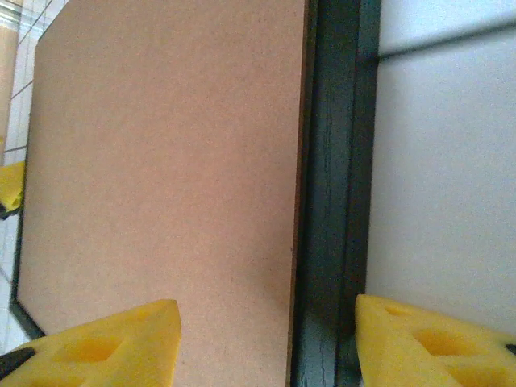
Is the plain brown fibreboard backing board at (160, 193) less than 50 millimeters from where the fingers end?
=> No
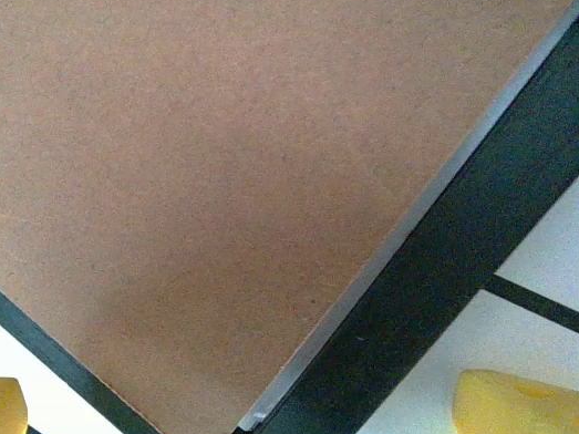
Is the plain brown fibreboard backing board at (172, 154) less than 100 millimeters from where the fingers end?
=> Yes
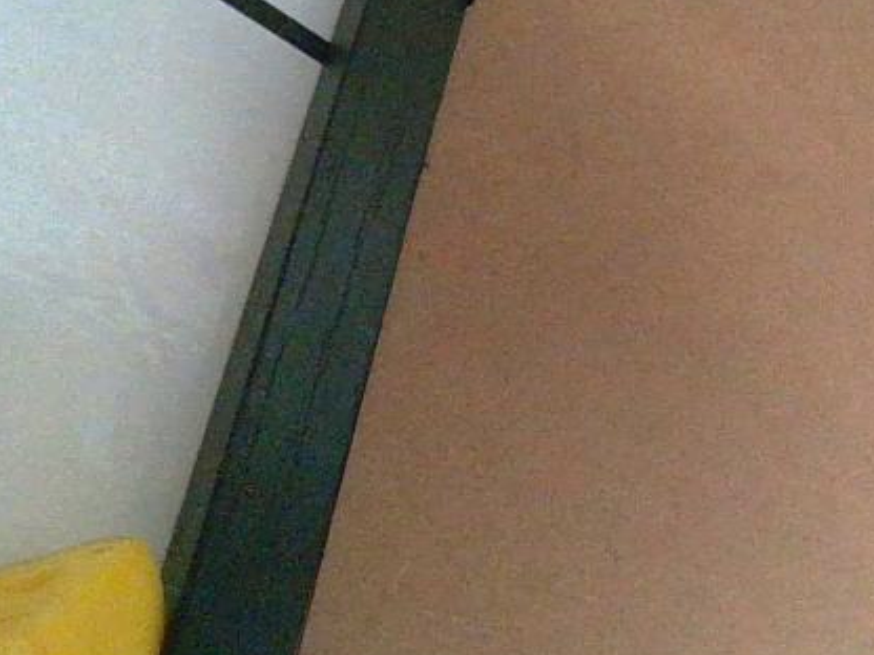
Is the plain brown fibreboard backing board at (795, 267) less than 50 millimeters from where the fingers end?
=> No
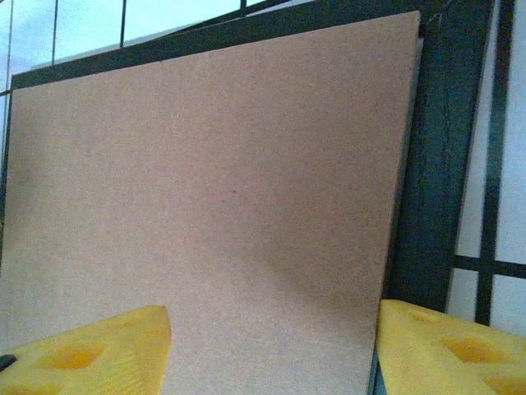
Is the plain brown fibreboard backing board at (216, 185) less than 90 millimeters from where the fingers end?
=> Yes
